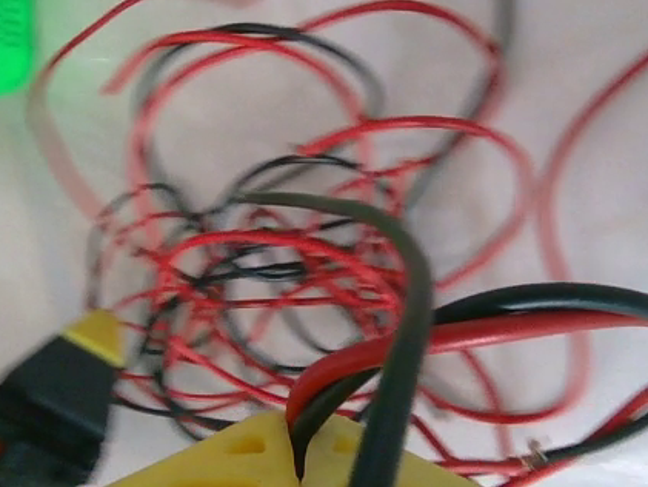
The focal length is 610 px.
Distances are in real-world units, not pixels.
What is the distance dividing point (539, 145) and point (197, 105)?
0.17 m

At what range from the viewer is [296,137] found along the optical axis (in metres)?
0.26

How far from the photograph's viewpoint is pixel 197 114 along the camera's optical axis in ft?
1.00

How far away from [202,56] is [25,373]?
17.4 cm

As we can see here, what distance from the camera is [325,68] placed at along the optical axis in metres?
0.25

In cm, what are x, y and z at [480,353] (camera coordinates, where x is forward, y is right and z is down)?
(22.4, 5.7, 4.0)

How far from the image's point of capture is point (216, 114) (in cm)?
29.5

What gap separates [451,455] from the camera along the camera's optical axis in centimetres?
24.0

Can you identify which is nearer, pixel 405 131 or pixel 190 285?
pixel 405 131

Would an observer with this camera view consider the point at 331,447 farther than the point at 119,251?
No

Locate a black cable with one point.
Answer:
(340, 378)

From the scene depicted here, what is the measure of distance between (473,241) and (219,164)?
5.50 inches

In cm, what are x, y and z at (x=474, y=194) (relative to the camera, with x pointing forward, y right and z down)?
(21.5, 5.3, -1.7)

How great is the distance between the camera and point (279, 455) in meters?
0.08

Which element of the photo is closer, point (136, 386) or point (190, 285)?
point (190, 285)

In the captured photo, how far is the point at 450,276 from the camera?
0.23 meters

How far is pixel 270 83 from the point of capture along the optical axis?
26.9 centimetres

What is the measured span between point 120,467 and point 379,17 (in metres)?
0.36
